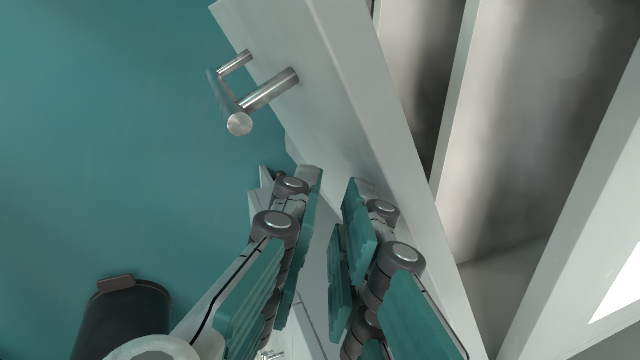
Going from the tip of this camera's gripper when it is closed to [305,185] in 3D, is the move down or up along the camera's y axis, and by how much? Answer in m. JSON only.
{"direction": "up", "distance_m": 0.022}

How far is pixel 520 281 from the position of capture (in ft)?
1.396

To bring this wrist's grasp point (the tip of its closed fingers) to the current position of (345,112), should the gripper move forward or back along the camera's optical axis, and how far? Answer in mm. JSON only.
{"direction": "back", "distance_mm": 25}

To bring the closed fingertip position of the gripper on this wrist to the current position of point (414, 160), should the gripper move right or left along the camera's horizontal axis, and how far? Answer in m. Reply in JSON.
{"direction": "right", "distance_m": 0.039}

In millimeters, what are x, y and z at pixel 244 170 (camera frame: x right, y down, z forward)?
(-238, -30, 961)

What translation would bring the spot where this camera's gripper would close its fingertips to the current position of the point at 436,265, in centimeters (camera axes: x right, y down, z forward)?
(6.3, 2.4, 2.4)

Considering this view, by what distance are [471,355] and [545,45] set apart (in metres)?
0.325

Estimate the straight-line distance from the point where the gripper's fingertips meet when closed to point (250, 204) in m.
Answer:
0.682

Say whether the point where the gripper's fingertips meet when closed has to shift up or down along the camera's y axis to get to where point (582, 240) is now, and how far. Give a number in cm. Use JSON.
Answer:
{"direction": "down", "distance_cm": 2.1}

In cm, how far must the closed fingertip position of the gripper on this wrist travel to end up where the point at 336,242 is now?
1.1

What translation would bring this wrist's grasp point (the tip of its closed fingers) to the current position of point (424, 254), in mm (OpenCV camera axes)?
(54, 16, 15)

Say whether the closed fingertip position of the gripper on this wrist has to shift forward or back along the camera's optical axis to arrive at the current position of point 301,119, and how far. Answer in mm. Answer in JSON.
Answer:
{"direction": "forward", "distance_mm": 91}

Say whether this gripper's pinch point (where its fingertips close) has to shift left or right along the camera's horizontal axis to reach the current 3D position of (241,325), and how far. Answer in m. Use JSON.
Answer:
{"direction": "left", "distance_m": 0.019}

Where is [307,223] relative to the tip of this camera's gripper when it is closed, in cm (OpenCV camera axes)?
(-0.6, -1.0, -4.7)

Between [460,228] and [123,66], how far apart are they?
80.9 cm

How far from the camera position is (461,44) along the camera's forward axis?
0.305 m

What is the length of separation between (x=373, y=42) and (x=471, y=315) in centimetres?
20.0

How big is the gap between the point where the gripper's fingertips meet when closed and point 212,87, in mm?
130

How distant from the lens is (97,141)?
778 millimetres

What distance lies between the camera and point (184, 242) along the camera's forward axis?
3.249 feet
